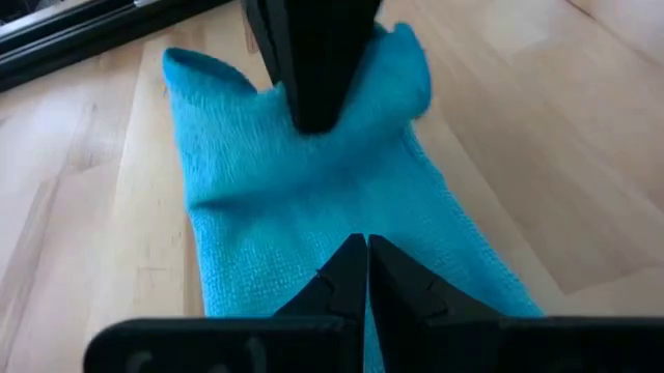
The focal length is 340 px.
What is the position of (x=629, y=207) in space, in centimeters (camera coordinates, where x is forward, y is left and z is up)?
(11.4, -10.1, -0.6)

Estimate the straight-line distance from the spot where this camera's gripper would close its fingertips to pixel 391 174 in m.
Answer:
0.034

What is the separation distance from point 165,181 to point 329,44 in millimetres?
133

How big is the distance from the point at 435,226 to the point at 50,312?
173mm

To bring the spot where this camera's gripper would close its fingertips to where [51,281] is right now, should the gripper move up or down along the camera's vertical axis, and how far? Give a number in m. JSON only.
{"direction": "down", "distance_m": 0.025}

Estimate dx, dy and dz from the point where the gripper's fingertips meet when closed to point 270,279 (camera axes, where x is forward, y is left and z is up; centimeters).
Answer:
(0.7, 3.2, -1.2)

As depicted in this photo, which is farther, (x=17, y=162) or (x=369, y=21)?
(x=17, y=162)

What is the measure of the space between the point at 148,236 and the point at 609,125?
20.7 centimetres

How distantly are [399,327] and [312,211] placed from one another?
0.065m

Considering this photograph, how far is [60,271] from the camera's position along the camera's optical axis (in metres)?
0.162

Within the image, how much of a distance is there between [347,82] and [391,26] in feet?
0.453

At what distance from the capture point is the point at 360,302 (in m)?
0.064

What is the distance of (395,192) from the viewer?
0.411 ft

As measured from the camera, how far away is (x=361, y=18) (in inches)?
3.39

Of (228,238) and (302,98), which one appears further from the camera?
(228,238)

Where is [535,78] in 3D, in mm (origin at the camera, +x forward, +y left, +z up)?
(155, -94, 52)

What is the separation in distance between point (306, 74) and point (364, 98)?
2.3cm

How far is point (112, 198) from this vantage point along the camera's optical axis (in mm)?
182

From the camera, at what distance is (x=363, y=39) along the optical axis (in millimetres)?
90

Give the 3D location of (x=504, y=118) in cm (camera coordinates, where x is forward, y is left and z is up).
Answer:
(14.7, -7.5, 3.1)

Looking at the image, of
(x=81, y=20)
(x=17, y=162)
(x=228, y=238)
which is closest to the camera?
(x=228, y=238)

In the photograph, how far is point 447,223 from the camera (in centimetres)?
11.7

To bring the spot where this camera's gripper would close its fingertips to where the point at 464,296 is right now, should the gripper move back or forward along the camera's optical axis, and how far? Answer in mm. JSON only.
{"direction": "back", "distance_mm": 45}

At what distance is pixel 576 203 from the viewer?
0.393ft

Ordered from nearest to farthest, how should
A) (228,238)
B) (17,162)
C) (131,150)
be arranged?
(228,238), (131,150), (17,162)

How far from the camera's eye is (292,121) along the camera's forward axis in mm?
98

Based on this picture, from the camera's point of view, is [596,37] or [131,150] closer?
[596,37]
